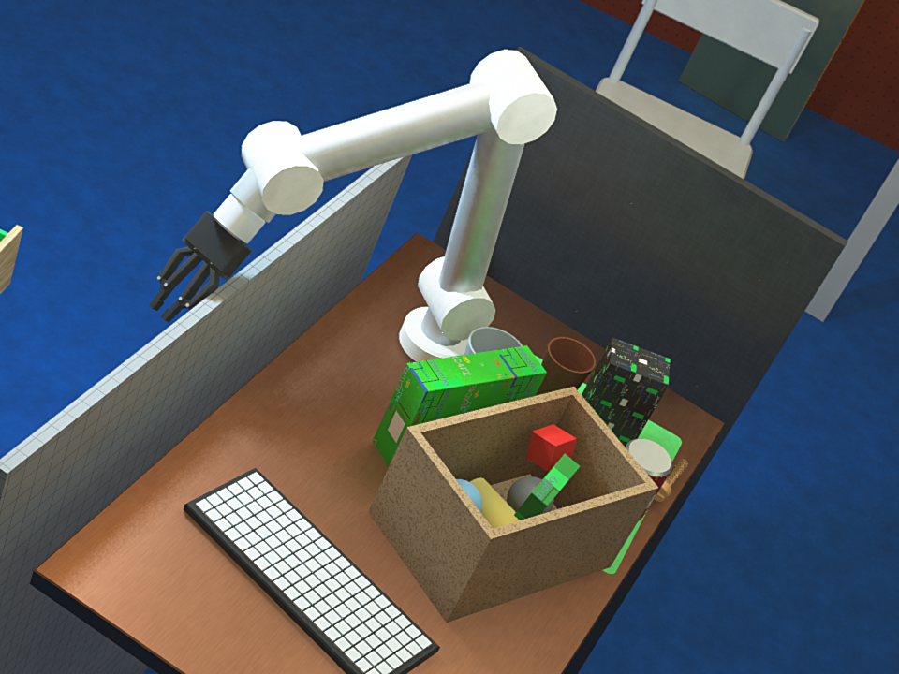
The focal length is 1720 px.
The spot at pixel column 161, row 18 is how far from the camera, in m?
Answer: By my estimate, the spot at pixel column 161, row 18 is 4.88 m from the camera.
Tell me how far into the scene the block at column 550, row 446 sits, measured from the camera. Measure in m.
Answer: Seen from the camera, the block at column 550, row 446 lies at a depth of 2.37 m.
How far apart, point to point, are the keyboard at column 310, row 578 and the box at column 548, row 489, in m?
Answer: The direct distance between the keyboard at column 310, row 578 and the box at column 548, row 489 works out to 0.34 m.
Would you say the spot at pixel column 411, row 368 sits under 4.5 m away from the camera?
Answer: yes
What distance separates the spot at pixel column 133, row 440 from the camera, in m?
Answer: From the viewpoint of this photo, the spot at pixel column 133, row 440 is 2.37 m away.
How far does the keyboard at column 310, row 578 lie from the point of view of this shot, in m?
Answer: The image puts the keyboard at column 310, row 578 at a depth of 2.22 m.
camera to the spot at pixel column 392, row 482 distance pls
Measure in m.
Answer: The estimated depth of the spot at pixel column 392, row 482 from the camera is 2.31 m.
